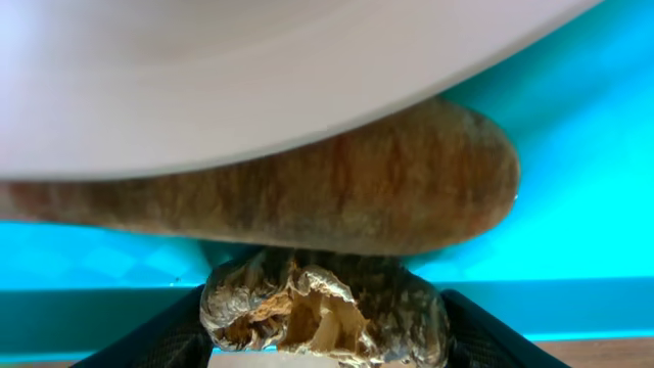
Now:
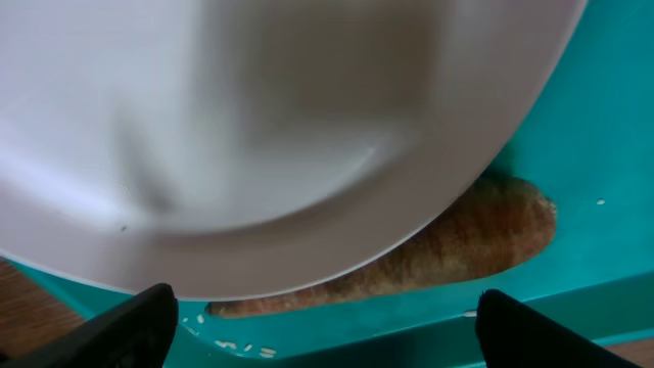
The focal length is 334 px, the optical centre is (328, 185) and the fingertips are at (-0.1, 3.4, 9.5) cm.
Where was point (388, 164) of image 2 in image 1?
out of view
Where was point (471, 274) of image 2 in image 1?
[375, 245]
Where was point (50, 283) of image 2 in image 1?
out of view
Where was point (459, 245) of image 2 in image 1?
[383, 191]
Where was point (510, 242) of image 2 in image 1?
[460, 212]
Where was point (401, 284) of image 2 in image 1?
[247, 229]
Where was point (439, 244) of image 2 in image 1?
[349, 180]
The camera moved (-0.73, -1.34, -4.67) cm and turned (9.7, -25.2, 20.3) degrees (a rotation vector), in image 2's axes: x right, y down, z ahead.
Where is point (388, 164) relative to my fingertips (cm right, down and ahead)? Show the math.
In image 1: out of view, so can't triangulate
Estimated depth ≈ 9.1 cm
Right of the camera = (x - centre x) * depth / focal length = (388 - 328) * 9.1 / 334 = 1.6 cm
Down from the camera = (y - centre y) * depth / focal length = (164 - 185) * 9.1 / 334 = -0.6 cm
Offset = (right, down, depth) - fingertips = (1.6, -0.6, 9.1) - (-0.1, 3.4, 9.5) = (1.7, -4.0, -0.4) cm
Would the fingertips close on that exact spot? no
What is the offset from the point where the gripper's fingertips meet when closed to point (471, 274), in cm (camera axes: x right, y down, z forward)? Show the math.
In image 1: (375, 245)
Lens distortion: small
With the camera's turn undone = (375, 245) rotated by (-9.7, 25.2, -20.3) degrees = (587, 268)
Parallax in x = 587 - 471 = 116 px
Pixels from centre = 587 - 328 = 259 px
Depth = (focal length * move right - pixels from centre * move ahead) / parallax = (334 * (-0.73) - 259 * (-4.67)) / 116 = (-243.82 - (-1209.53)) / 116 = 965.71 / 116 = 8.3 cm
Right of the camera = (x - centre x) * depth / focal length = (471 - 328) * 8.3 / 334 = 3.6 cm
Down from the camera = (y - centre y) * depth / focal length = (274 - 185) * 8.3 / 334 = 2.2 cm
Offset = (right, down, depth) - fingertips = (3.6, 2.2, 8.3) - (-0.1, 3.4, 9.5) = (3.7, -1.2, -1.2) cm
Would the fingertips close on that exact spot? maybe
